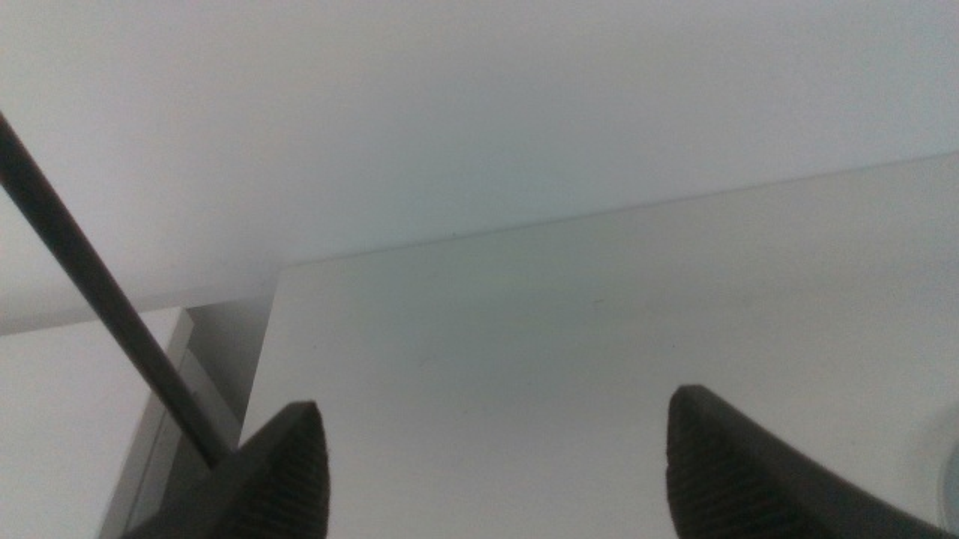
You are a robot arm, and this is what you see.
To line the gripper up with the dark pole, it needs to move 224 mm left.
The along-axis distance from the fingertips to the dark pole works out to 231 mm.
